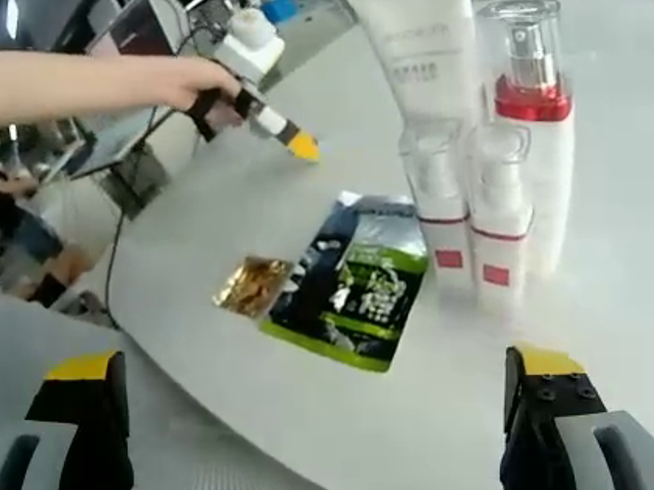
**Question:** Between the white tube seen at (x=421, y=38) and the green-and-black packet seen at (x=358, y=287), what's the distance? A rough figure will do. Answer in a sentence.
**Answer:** In the real scene, the white tube seen at (x=421, y=38) and the green-and-black packet seen at (x=358, y=287) are separated by 0.18 m, point to point.

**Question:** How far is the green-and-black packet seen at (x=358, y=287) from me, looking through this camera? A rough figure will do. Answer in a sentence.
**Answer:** From where the picture was taken, the green-and-black packet seen at (x=358, y=287) is about 0.25 m away.

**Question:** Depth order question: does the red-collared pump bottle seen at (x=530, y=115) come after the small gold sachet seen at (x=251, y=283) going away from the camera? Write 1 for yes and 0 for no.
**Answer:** 0

